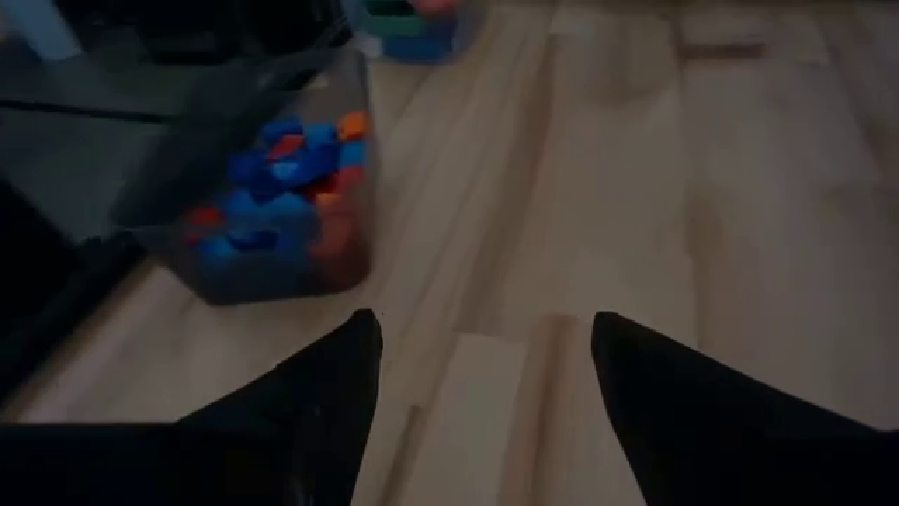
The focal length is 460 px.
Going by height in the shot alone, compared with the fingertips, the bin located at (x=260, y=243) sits higher.
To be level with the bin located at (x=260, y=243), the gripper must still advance 6.5 in.
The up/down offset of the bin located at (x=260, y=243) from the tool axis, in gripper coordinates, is 1.2 in down.
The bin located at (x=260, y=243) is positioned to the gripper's left.
